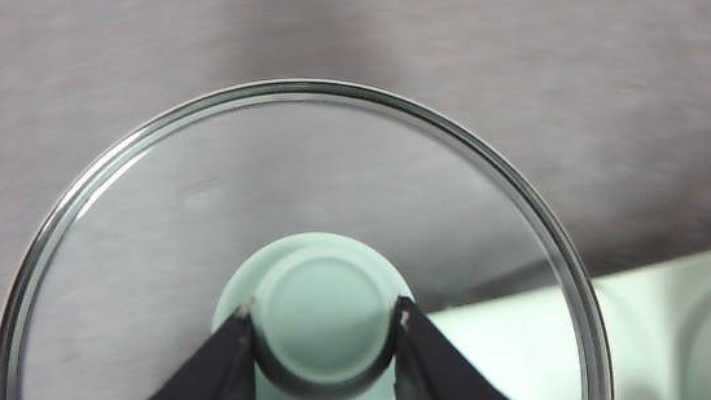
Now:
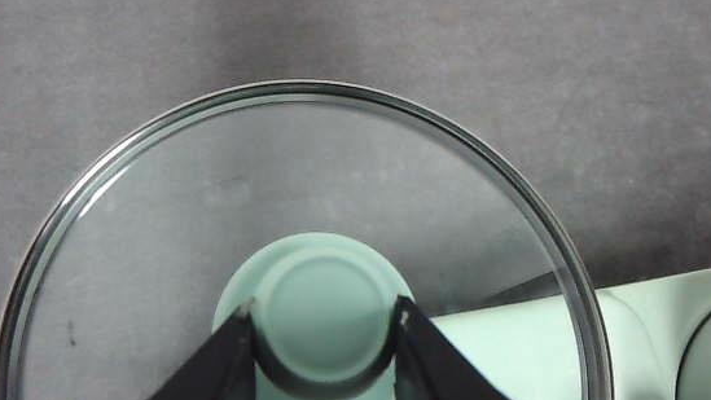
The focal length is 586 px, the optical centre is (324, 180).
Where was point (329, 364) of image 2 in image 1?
moved
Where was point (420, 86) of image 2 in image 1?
[401, 84]
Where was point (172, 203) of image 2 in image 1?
[156, 216]
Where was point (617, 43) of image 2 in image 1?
[601, 27]
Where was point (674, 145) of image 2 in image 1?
[665, 128]
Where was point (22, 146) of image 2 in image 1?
[13, 169]
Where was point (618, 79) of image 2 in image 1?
[604, 64]
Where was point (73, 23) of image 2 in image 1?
[58, 46]
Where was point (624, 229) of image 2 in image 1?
[617, 217]
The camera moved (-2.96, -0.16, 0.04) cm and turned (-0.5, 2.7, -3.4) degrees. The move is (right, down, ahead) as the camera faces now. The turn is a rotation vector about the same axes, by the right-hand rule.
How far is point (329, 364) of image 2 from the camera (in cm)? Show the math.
Match in image 1: it moved, so can't triangulate
Depth ~ 10.9 cm
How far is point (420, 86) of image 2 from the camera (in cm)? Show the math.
Match in image 1: (401, 84)
Lens distortion: small
Without the rotation = (401, 84) rotated by (0.5, -2.7, 3.4) degrees = (379, 83)
Parallax in x = 379 - 420 = -41 px
Pixels from centre = 379 - 324 = 55 px
Depth = (focal length * move right - pixels from centre * move ahead) / parallax = (586 * (-2.96) - 55 * 0.04) / (-41) = (-1734.56 - 2.2) / (-41) = -1736.76 / (-41) = 42.4 cm
